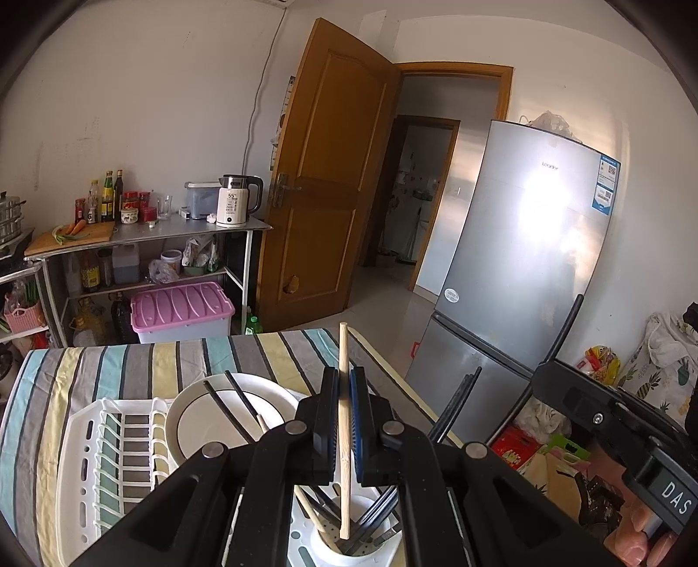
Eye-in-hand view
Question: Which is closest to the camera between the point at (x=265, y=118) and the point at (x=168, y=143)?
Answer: point at (x=168, y=143)

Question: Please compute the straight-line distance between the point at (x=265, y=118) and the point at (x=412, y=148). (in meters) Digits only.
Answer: 2.46

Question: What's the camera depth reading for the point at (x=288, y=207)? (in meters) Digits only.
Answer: 1.35

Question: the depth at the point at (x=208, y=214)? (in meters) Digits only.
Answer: 1.18

